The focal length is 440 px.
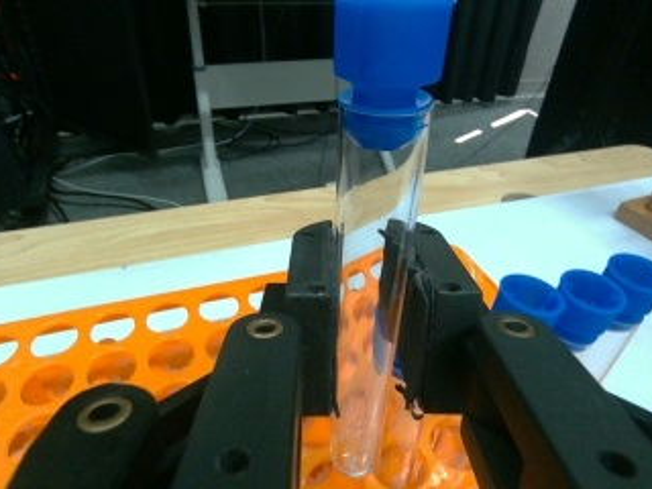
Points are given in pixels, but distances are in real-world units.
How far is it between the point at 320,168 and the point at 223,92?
0.46 m

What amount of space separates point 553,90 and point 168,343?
1.45 m

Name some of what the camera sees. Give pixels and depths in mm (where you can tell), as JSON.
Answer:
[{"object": "clear test tube", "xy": [369, 337]}, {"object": "blue cap", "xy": [390, 70], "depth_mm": 56}, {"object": "orange rack", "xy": [43, 357]}]

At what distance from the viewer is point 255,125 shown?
6.731ft

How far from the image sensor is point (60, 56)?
1.52 m

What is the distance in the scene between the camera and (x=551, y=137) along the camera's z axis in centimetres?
135.9

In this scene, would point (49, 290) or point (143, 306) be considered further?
point (49, 290)

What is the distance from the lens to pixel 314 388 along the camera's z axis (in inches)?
3.37

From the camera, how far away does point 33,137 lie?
1.48m

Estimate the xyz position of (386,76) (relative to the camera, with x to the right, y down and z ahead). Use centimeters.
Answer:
(0.8, -2.1, 5.7)

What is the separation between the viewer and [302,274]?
82 millimetres

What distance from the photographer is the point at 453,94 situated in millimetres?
2370

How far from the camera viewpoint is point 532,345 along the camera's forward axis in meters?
0.07

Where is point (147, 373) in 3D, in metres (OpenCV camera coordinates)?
(-0.069, 0.050, 0.169)

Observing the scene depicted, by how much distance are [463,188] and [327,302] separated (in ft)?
1.28

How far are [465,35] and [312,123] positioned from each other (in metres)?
0.88

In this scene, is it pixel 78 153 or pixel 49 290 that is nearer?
pixel 49 290

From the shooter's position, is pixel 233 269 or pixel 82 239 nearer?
pixel 233 269
